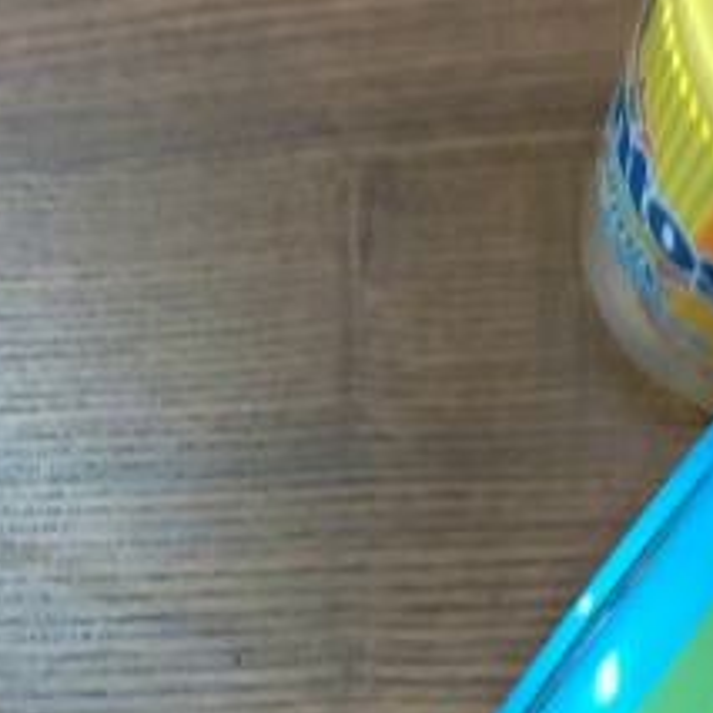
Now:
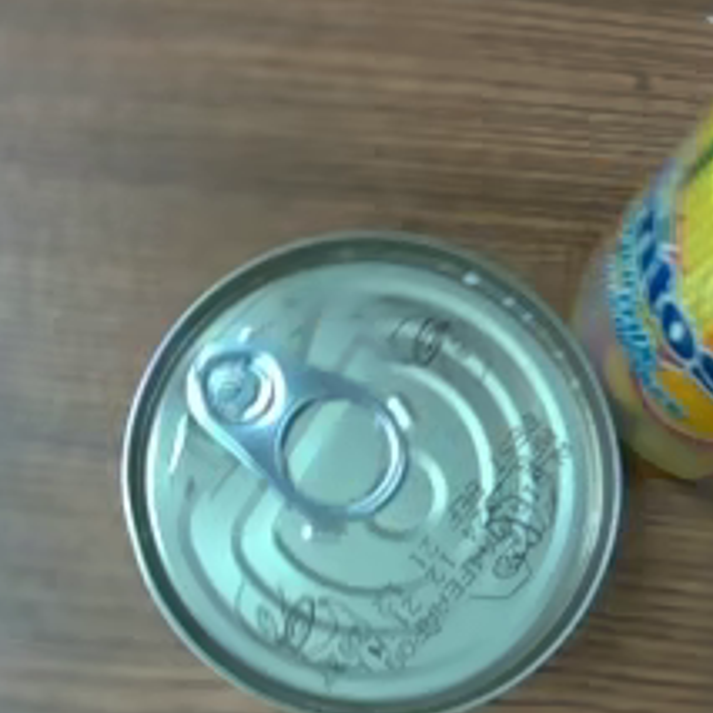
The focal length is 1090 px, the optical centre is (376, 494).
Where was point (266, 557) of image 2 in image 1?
moved
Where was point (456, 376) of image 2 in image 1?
moved
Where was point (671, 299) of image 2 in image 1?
[653, 196]
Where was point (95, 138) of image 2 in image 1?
[16, 126]
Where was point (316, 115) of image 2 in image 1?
[257, 56]
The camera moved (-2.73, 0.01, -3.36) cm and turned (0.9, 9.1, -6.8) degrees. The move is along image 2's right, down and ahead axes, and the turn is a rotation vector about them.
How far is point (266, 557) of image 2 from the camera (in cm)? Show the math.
Same point in image 1: it moved, so can't triangulate
Depth ~ 16.4 cm
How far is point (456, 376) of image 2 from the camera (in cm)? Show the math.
Same point in image 1: it moved, so can't triangulate
Depth ~ 16.7 cm
